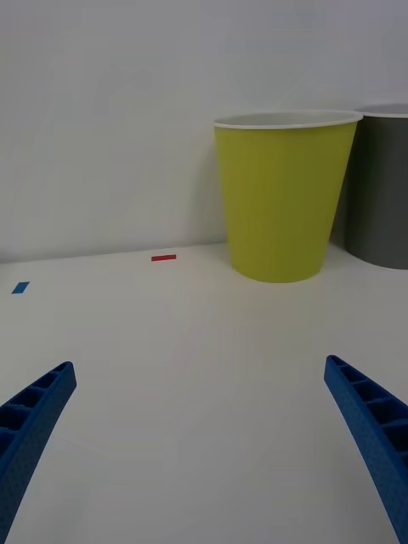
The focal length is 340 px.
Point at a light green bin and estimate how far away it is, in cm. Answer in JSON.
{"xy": [284, 201], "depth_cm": 44.9}
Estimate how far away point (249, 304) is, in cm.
47.9
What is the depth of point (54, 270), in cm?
61.5
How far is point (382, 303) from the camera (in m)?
0.46
